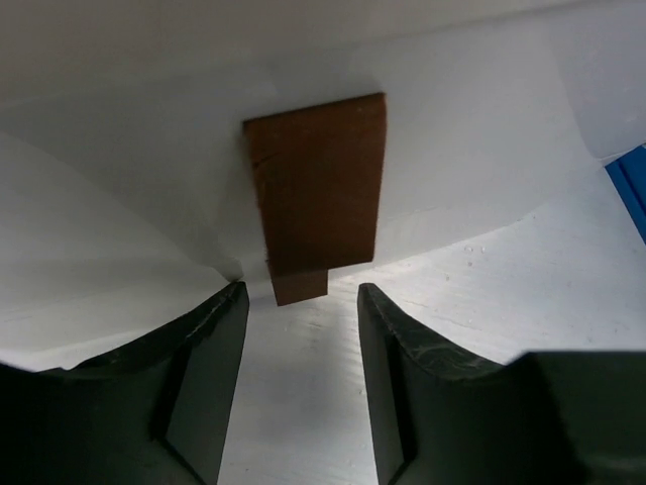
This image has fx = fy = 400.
line length the surface at (444, 323) to the surface at (224, 434): 11.4 cm.
line length the surface at (276, 384) to the surface at (311, 341): 2.4 cm.
line length the surface at (155, 310) to the surface at (481, 358): 13.7 cm.
the surface at (155, 310) z-depth: 17.0 cm.
the surface at (224, 434) camera depth: 11.6 cm.
distance camera to the surface at (574, 271): 19.8 cm.
more distant: the surface at (276, 384) or the surface at (481, 358): The surface at (276, 384).
